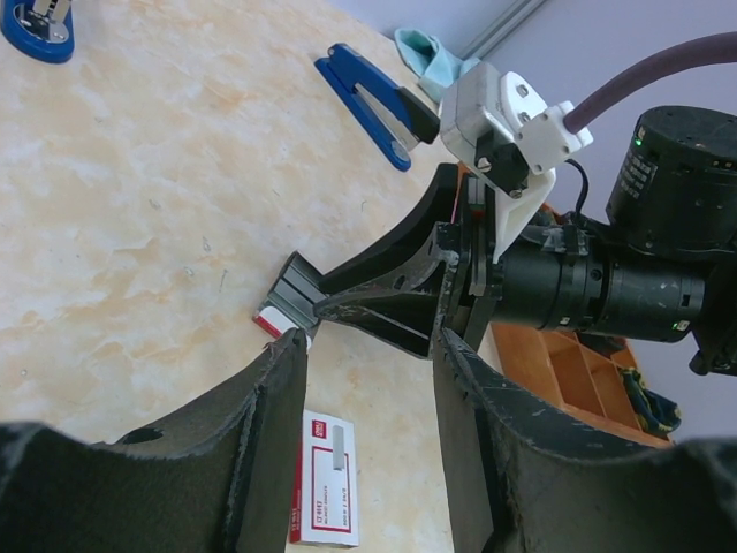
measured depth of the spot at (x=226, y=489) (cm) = 6.5
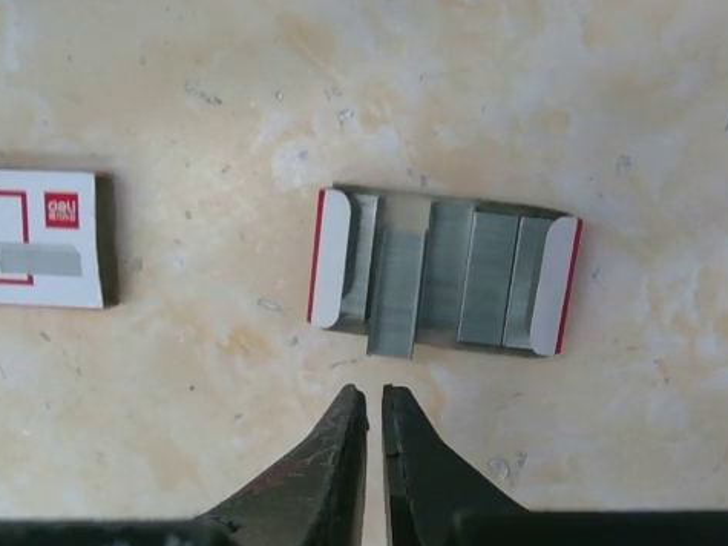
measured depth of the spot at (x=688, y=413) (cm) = 19.0
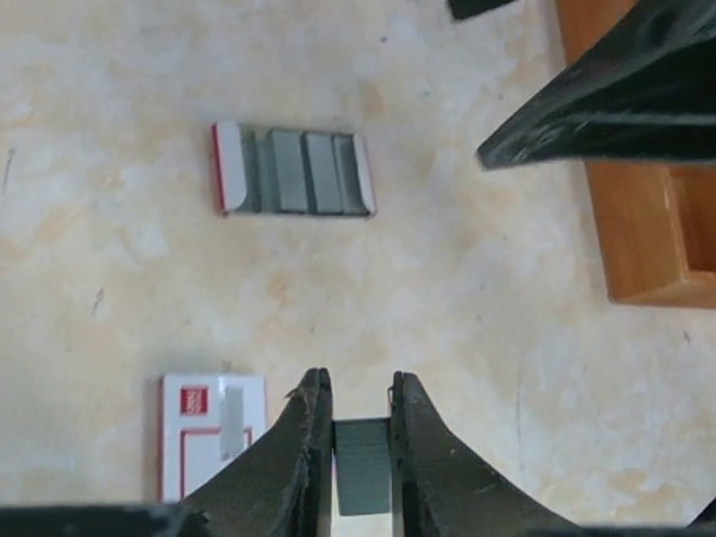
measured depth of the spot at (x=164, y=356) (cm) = 25.4
